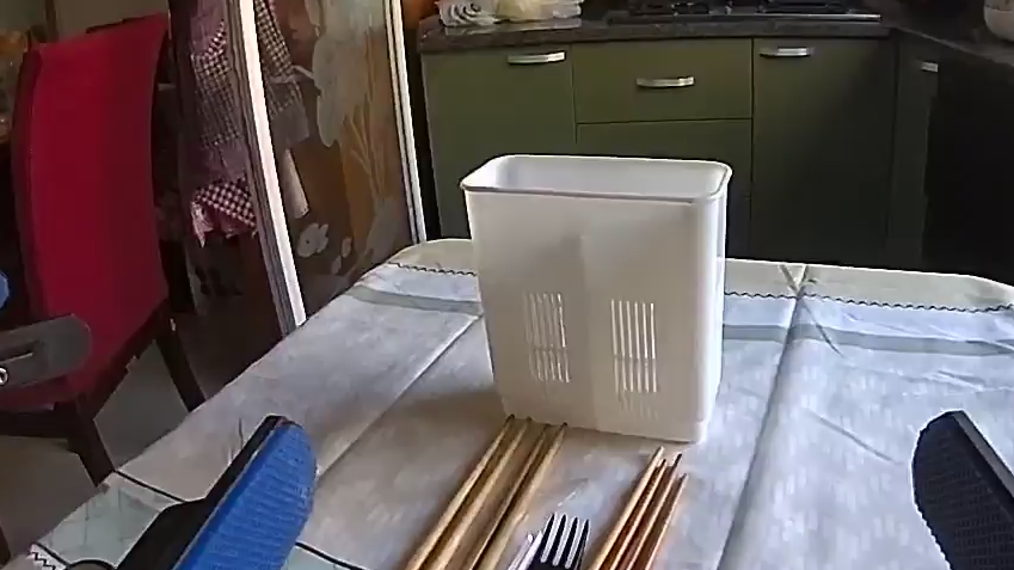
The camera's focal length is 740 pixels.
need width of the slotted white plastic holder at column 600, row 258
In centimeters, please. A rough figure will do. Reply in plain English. About 14 centimeters, judging by the image.
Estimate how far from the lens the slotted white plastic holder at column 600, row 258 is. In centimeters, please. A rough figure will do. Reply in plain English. It's roughly 39 centimeters from the lens.
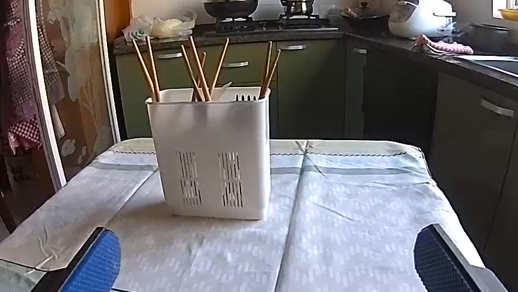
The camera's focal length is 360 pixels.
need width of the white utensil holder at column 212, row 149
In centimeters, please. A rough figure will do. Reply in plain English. About 14 centimeters, judging by the image.
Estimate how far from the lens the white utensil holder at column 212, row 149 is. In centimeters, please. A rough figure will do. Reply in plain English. It's roughly 42 centimeters from the lens.
